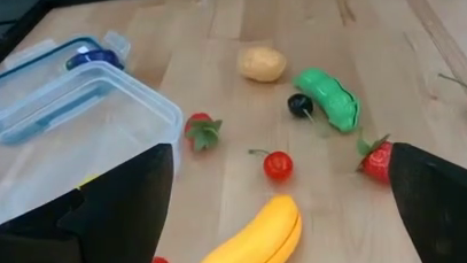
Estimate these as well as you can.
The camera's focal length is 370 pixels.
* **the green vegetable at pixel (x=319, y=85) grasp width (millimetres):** 28
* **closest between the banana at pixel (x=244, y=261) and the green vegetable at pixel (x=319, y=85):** banana
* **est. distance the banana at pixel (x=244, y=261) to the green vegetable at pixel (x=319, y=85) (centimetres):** 19.2
